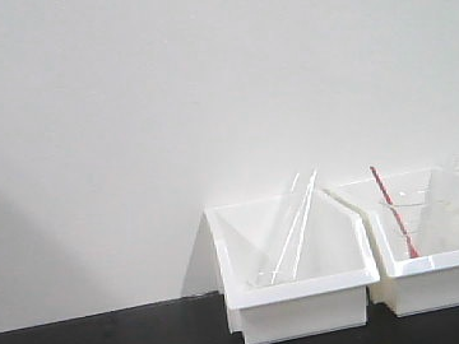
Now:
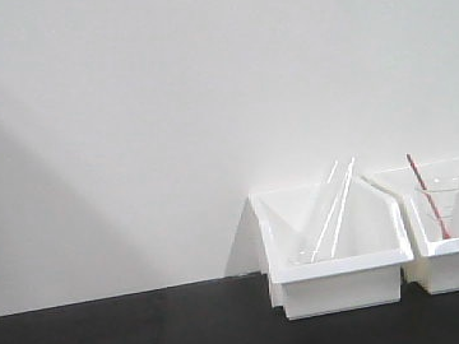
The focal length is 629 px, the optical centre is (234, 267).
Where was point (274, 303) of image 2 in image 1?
[232, 329]
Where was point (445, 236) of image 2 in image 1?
[412, 254]
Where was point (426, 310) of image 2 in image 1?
[394, 333]
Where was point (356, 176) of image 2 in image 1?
[318, 189]
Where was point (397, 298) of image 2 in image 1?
[363, 321]
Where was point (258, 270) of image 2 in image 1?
[216, 290]
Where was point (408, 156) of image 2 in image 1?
[372, 167]
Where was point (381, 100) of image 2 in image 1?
[343, 109]
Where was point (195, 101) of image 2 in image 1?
[145, 110]
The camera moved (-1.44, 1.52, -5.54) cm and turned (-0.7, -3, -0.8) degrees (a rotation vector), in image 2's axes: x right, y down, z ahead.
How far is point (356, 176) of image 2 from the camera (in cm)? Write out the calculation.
Same point in image 1: (318, 189)
Lens distortion: small
Corrected for the turn = (318, 189) rotated by (0.7, 3, 0.8) degrees = (353, 182)
Disparity in y = 182 - 176 = 6 px, too small to triangulate
Depth by eye ≈ 85.8 cm
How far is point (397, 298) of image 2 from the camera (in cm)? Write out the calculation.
Same point in image 1: (363, 321)
Lens distortion: small
Corrected for the turn = (363, 321) rotated by (0.7, 3, 0.8) degrees = (397, 316)
Disparity in y = 316 - 298 = 18 px
Pixels from centre = 316 - 267 = 49 px
Depth = (focal length × move down - pixels from centre × move ahead) / disparity = (629 × 1.52 - 49 × (-5.54)) / 18 = (956.08 - (-271.46)) / 18 = 1227.54 / 18 = 68.2 cm
